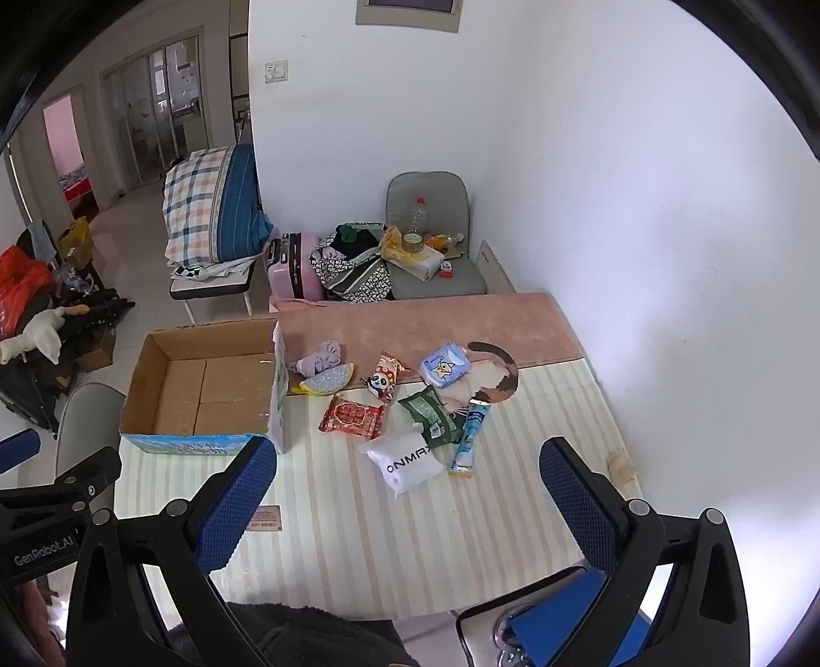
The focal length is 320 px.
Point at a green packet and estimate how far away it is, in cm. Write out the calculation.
Location: (431, 413)
Edges: (415, 393), (448, 443)
Apparent span = √((448 - 415)² + (443 - 393)²) = 60 px
Real span ≈ 12.1 cm
Distance = focal length × real span / apparent span = 320 × 12.1 / 60 = 64.5 cm
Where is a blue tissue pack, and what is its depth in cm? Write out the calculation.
Location: (445, 366)
Edges: (425, 381), (466, 350)
Apparent span = √((466 - 425)² + (381 - 350)²) = 51 px
Real span ≈ 11.8 cm
Distance = focal length × real span / apparent span = 320 × 11.8 / 51 = 74.0 cm
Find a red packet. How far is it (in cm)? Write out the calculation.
Location: (351, 416)
Edges: (325, 411), (381, 424)
Apparent span = √((381 - 325)² + (424 - 411)²) = 57 px
Real span ≈ 11.4 cm
Distance = focal length × real span / apparent span = 320 × 11.4 / 57 = 64.0 cm
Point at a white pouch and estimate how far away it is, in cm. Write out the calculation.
Location: (408, 462)
Edges: (381, 474), (426, 443)
Apparent span = √((426 - 381)² + (474 - 443)²) = 55 px
Real span ≈ 9.8 cm
Distance = focal length × real span / apparent span = 320 × 9.8 / 55 = 57.0 cm
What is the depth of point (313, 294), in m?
1.329
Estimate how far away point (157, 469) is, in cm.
47.8
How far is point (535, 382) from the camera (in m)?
0.717
